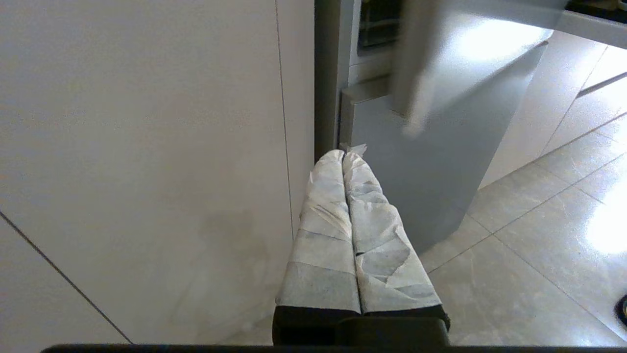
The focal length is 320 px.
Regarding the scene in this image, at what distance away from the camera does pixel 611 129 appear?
5.855 feet

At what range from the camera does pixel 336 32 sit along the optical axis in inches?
21.08

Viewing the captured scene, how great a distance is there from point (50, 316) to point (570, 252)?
5.384 feet

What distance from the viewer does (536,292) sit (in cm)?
113.1

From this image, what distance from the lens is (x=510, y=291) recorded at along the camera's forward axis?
1.129 metres

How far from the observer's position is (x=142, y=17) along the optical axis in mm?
373

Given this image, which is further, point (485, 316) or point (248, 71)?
point (485, 316)

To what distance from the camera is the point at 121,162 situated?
1.523ft

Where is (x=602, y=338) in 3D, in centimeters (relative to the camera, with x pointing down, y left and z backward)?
(51.7, -94.8, -104.2)

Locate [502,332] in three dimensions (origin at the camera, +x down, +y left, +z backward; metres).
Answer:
(0.494, -0.616, -1.034)

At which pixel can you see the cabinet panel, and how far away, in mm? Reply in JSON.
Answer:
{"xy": [147, 147], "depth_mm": 473}

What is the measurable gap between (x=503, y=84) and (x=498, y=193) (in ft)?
2.548

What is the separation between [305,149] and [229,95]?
0.225 m

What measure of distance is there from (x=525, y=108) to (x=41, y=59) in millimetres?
1264

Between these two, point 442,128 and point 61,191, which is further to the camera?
point 442,128

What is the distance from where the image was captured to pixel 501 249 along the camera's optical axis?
1.241m

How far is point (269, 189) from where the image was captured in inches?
26.79

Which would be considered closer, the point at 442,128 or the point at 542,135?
the point at 442,128
